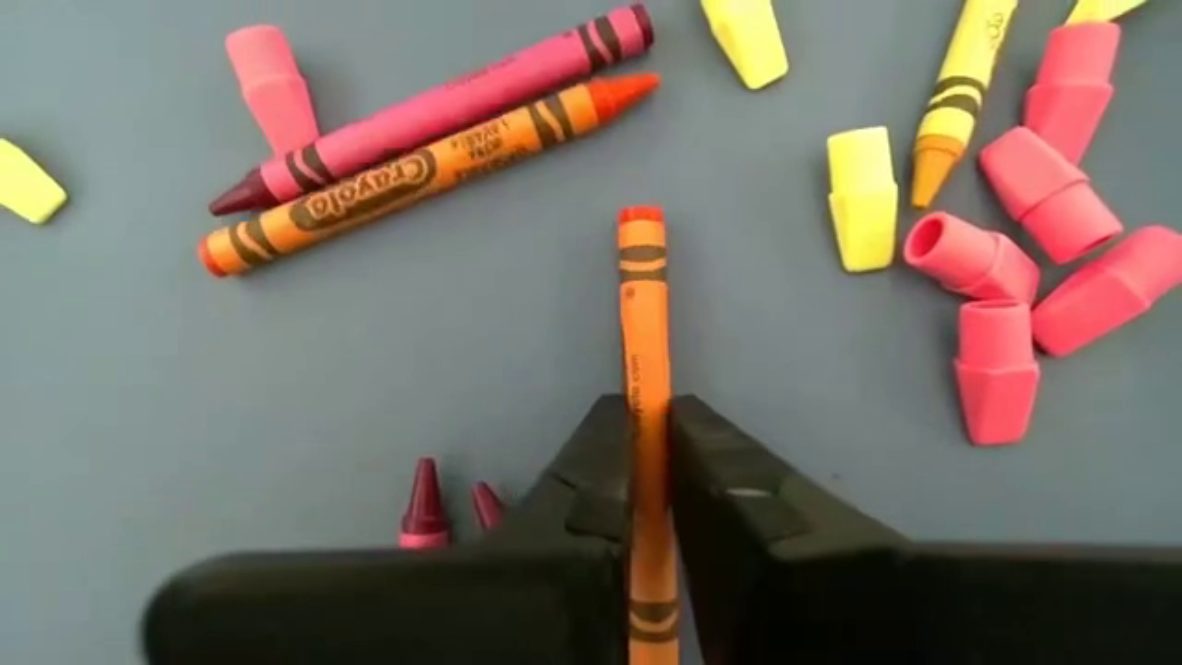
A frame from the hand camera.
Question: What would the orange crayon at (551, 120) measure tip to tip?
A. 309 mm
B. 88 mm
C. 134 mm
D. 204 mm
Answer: B

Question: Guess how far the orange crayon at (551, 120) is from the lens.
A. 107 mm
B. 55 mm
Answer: A

